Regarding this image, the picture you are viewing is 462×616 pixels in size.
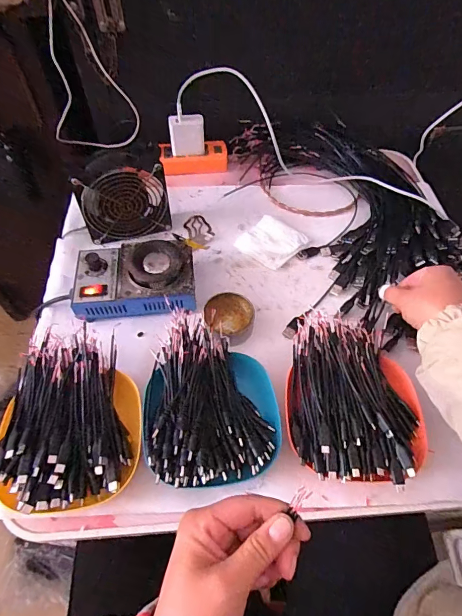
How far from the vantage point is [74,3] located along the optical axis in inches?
20.05

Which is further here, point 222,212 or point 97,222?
point 222,212

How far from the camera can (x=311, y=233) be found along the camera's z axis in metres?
0.590

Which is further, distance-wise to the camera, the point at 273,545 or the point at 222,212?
the point at 222,212

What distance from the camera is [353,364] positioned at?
42.0cm

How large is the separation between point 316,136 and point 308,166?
0.050m

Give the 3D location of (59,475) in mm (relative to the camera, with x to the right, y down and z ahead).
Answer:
(-156, 153, 356)

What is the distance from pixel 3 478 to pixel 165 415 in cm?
15.3

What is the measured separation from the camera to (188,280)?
19.49 inches

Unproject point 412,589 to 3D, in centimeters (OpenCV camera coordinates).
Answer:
(16.9, 26.1, 36.3)

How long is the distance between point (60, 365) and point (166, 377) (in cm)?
11.5

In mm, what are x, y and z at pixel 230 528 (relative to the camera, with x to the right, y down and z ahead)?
(-1, 152, 269)

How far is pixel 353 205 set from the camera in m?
0.624

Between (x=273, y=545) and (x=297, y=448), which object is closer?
(x=273, y=545)

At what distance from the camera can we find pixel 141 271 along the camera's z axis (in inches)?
19.12

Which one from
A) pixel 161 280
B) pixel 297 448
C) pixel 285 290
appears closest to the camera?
pixel 297 448

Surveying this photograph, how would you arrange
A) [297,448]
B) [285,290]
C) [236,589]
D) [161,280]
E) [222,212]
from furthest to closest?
[222,212] > [285,290] > [161,280] > [297,448] > [236,589]

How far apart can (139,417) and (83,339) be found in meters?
0.110

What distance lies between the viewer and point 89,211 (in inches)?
20.92

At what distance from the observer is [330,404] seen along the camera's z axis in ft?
1.292

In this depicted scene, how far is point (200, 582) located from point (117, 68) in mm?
628

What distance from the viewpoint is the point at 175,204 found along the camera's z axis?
62.9cm

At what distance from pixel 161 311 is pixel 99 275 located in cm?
9.3
